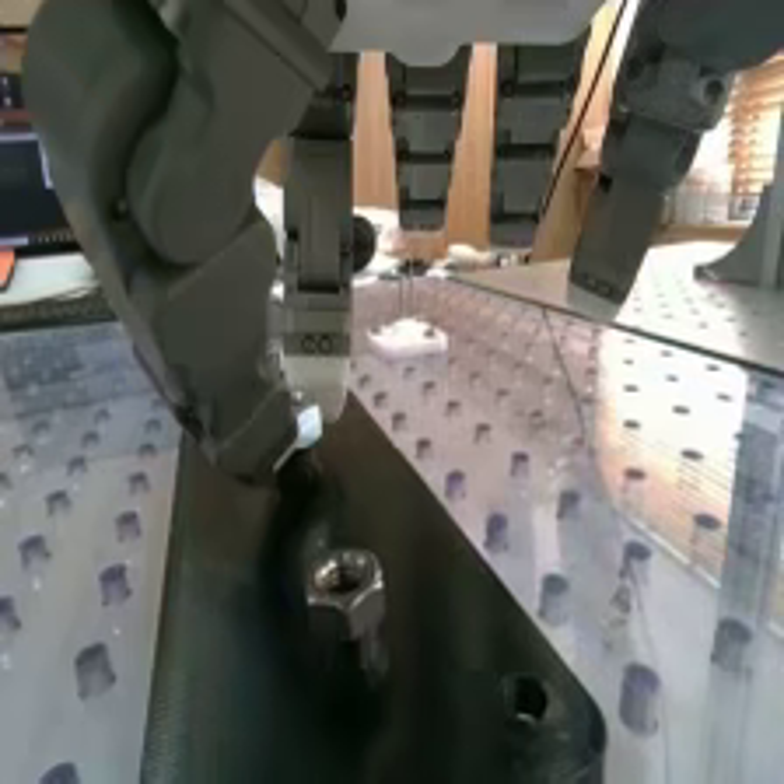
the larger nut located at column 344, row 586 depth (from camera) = 9 centimetres
